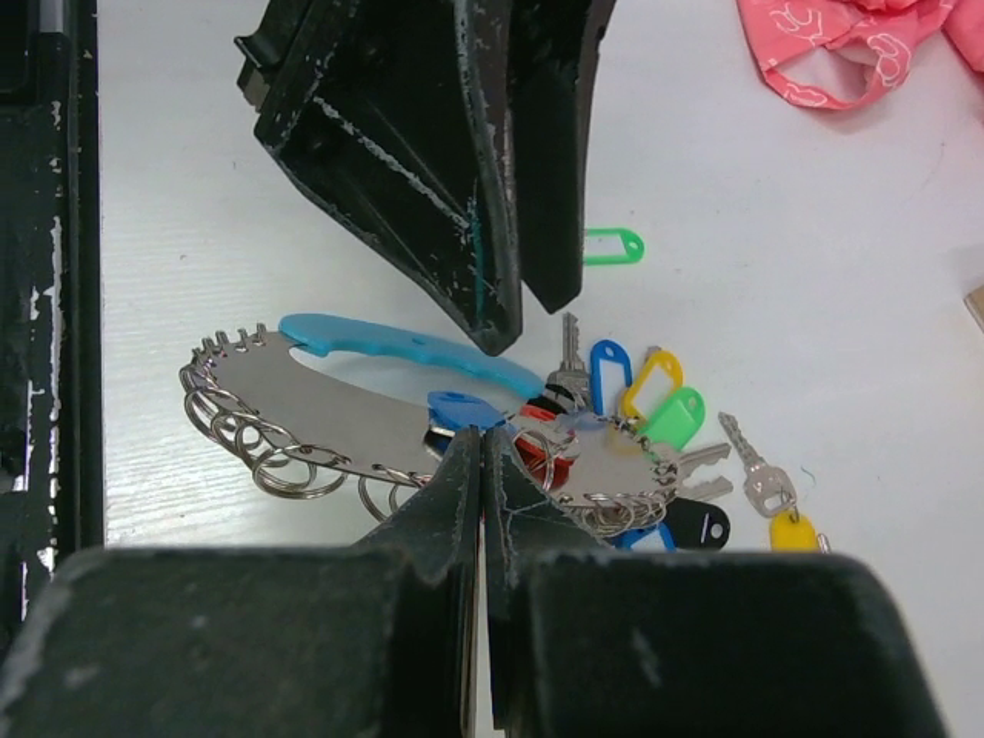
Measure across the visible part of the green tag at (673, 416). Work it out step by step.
Actual size ≈ 2.0 cm
Endpoints: (662, 406), (693, 434)
Size in the image = √((693 - 662)² + (434 - 406)²) = 42 px
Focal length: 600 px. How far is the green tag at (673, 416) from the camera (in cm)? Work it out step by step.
Depth = focal length × actual size / size in the image = 600 × 2.0 / 42 = 28.6 cm
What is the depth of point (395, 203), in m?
0.159
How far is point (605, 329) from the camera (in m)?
0.302
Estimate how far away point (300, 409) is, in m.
0.161
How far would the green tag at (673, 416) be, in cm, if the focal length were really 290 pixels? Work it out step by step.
Depth = focal length × actual size / size in the image = 290 × 2.0 / 42 = 13.8 cm
